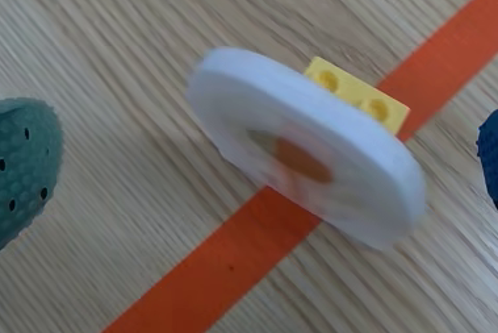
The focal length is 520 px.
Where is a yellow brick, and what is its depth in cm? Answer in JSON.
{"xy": [325, 69], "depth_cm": 15.3}
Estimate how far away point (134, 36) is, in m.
0.172
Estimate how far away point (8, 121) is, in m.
0.096
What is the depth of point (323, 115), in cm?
9.4
